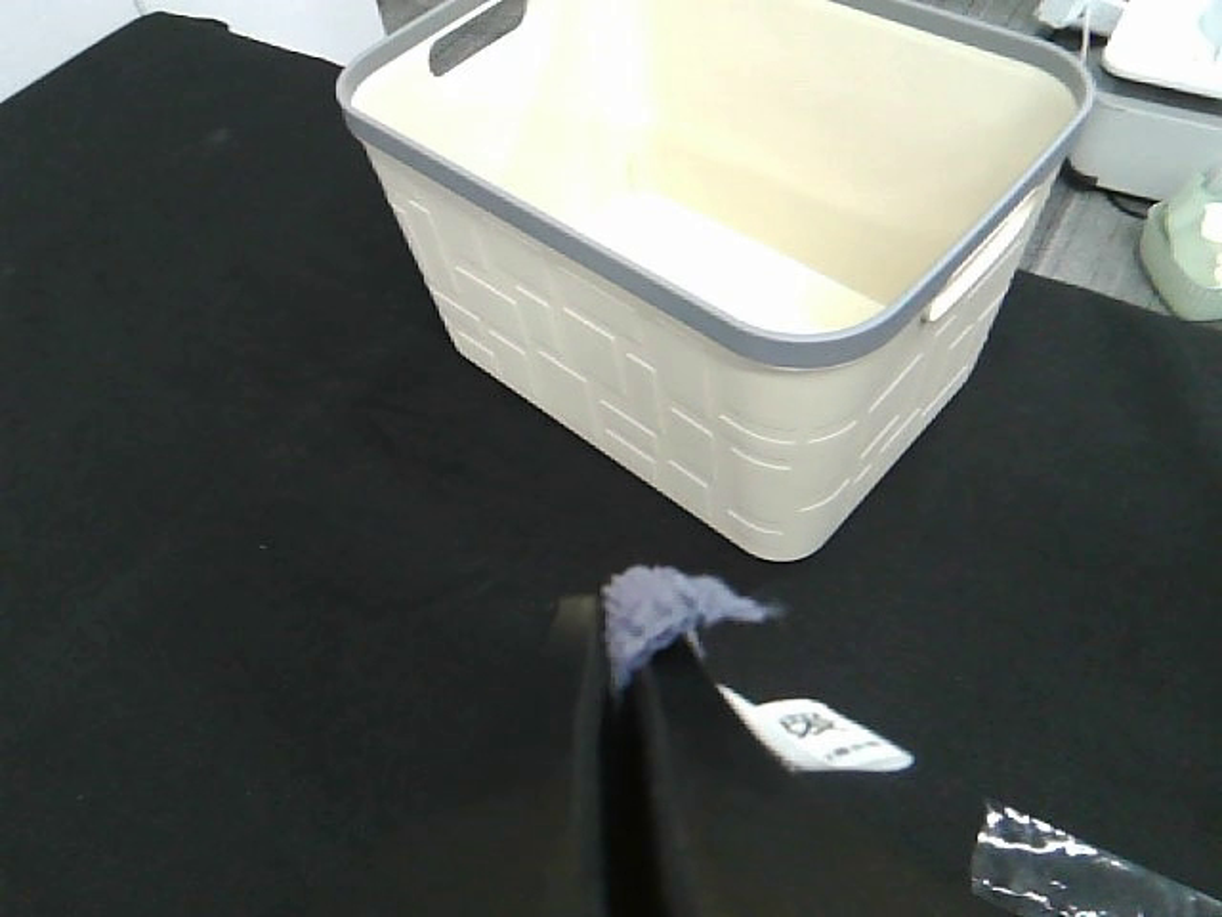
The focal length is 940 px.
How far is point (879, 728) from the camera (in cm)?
48.0
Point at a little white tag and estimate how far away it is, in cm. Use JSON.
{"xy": [816, 734], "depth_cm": 48.2}
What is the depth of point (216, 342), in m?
0.705
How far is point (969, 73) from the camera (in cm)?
51.5
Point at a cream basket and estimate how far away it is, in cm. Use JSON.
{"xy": [726, 383], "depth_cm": 42.5}
